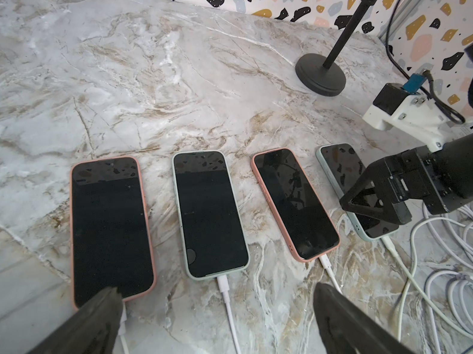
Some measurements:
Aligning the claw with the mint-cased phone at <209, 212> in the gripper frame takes 9mm left and 51mm down.
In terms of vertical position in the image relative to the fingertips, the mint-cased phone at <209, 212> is further up.
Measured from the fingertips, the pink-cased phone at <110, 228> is 158mm away.
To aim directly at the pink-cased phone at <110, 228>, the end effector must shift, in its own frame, down.
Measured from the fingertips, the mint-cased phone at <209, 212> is 146mm away.
